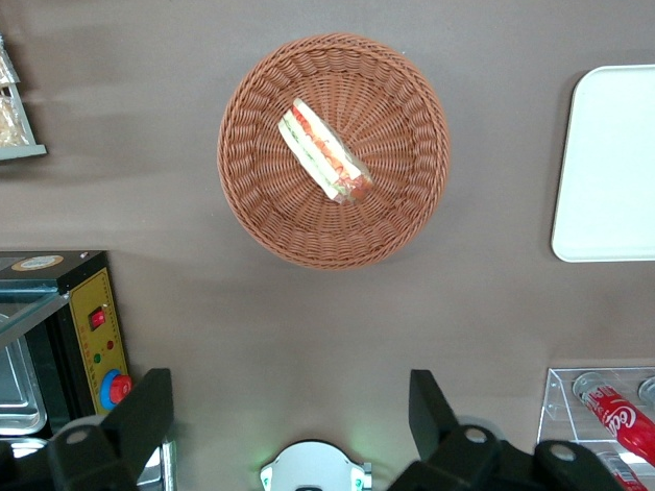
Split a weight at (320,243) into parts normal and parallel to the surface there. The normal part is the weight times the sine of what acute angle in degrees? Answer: 40
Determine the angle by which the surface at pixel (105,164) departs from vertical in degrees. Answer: 90
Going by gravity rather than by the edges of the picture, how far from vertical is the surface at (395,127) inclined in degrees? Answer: 87
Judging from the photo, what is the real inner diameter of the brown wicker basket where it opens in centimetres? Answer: 27
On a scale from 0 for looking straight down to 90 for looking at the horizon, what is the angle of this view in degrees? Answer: 18
